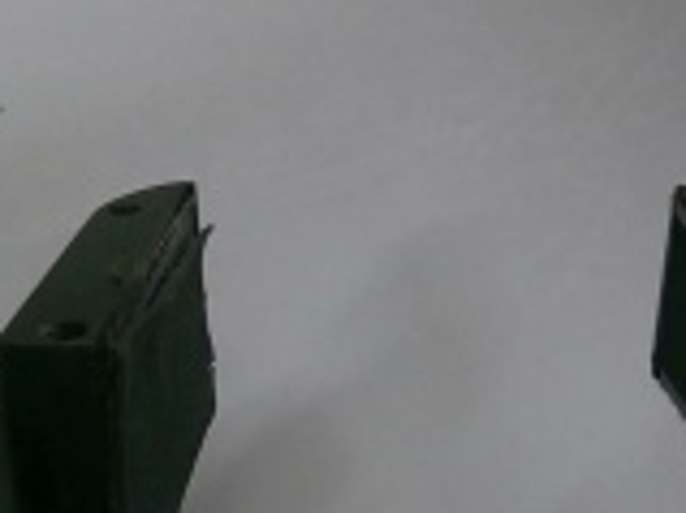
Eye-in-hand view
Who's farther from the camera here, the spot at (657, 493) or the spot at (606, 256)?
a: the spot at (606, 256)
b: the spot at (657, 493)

a

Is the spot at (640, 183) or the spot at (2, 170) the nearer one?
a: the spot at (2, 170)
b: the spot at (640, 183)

a

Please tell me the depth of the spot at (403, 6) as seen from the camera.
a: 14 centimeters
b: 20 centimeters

b

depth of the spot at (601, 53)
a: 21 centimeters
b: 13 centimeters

a

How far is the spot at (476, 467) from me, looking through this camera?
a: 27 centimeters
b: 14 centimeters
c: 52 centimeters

b

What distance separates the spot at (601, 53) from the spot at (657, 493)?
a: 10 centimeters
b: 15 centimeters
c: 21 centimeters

a

